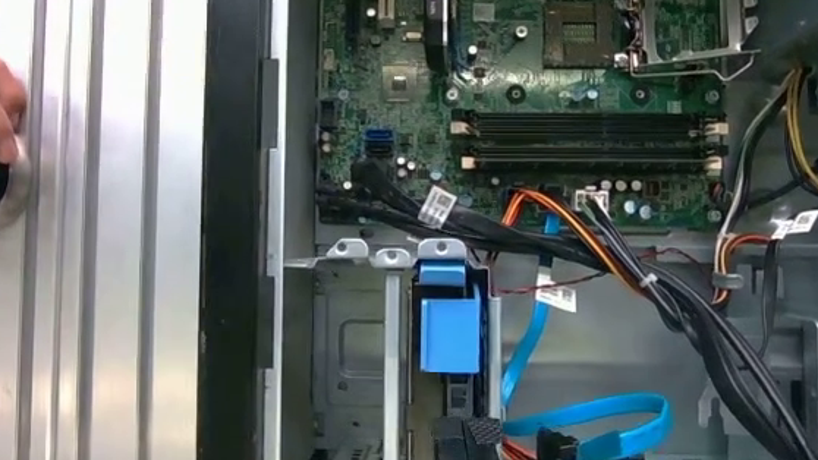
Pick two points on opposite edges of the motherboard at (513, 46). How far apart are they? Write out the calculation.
Physical size ≈ 23.7 cm
Opposite edges: (321, 46), (713, 46)
Apparent size = 713 − 321 = 392 px
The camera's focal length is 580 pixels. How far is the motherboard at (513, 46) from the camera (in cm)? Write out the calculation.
Depth = focal length × physical size ÷ apparent size = 580 × 23.7 ÷ 392 = 35.1 cm
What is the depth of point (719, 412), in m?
0.306
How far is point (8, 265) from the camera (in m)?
0.377
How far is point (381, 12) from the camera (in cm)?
34.2
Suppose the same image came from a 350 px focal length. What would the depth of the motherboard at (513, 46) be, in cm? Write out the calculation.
Depth = focal length × physical size ÷ apparent size = 350 × 23.7 ÷ 392 = 21.2 cm
